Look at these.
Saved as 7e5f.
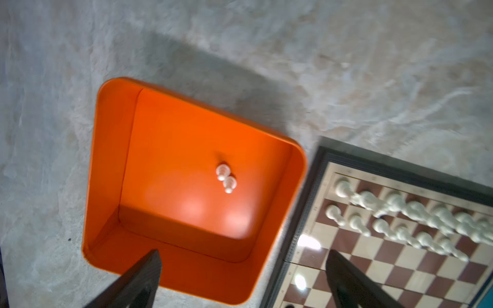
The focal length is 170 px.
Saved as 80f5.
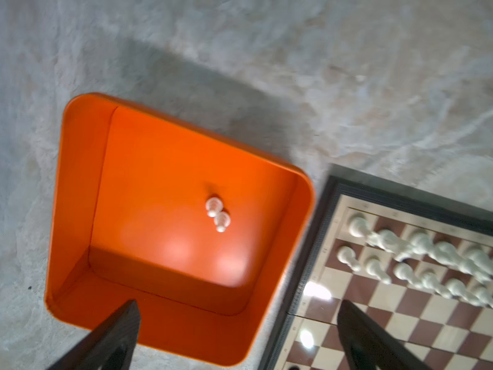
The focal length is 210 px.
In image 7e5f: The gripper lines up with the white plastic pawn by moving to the right.
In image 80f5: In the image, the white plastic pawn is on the right.
